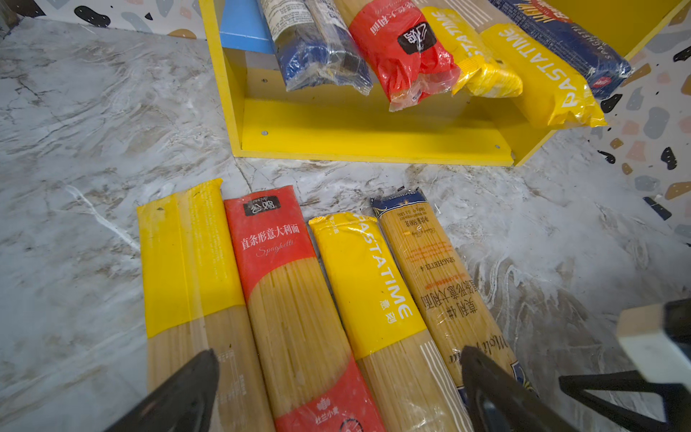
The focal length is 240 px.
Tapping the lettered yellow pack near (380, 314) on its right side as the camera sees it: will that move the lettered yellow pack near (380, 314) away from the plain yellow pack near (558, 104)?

Yes

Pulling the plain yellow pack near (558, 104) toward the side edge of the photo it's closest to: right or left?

Right

